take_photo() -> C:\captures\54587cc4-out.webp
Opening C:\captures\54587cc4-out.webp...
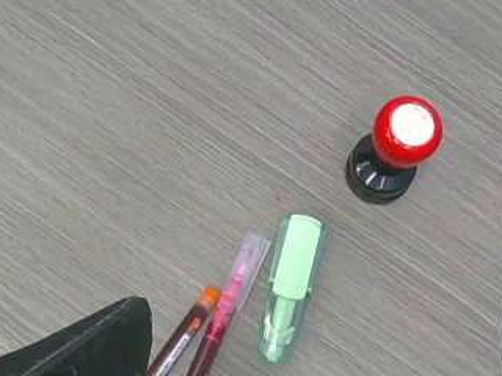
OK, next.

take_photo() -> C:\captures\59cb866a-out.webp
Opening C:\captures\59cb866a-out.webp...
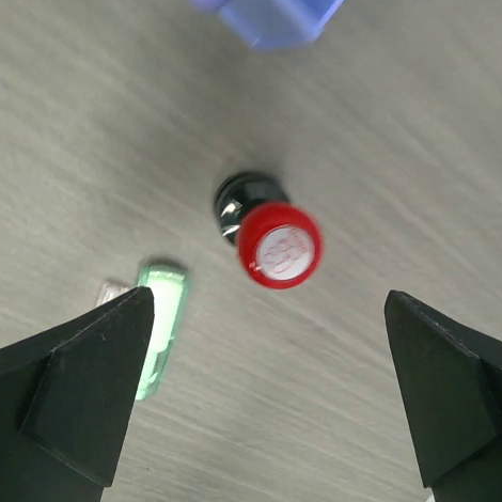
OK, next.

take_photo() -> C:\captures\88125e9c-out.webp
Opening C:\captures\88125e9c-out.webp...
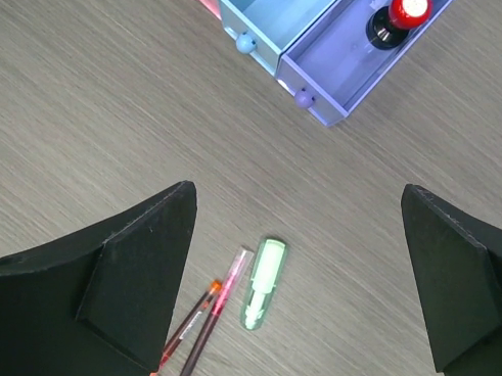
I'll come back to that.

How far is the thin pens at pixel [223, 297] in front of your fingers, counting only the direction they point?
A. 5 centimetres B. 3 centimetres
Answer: A. 5 centimetres
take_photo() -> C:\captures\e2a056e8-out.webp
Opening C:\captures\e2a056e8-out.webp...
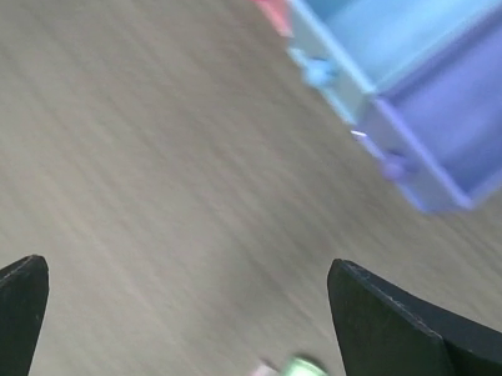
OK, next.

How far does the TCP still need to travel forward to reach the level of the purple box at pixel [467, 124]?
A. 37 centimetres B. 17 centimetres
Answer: B. 17 centimetres
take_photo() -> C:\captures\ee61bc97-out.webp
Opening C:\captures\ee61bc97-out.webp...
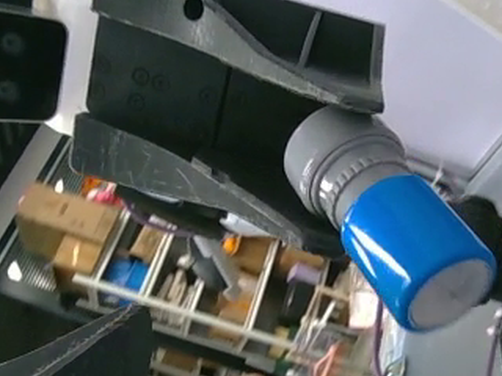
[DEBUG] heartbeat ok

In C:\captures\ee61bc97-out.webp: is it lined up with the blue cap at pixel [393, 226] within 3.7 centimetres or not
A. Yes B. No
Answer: A. Yes
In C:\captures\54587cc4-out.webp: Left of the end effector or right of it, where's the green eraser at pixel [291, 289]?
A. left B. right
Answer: A. left
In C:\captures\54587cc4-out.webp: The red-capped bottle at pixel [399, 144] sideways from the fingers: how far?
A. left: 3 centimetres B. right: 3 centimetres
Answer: B. right: 3 centimetres
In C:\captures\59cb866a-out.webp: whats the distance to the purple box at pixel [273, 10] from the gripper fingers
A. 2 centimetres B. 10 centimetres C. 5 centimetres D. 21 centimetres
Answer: B. 10 centimetres
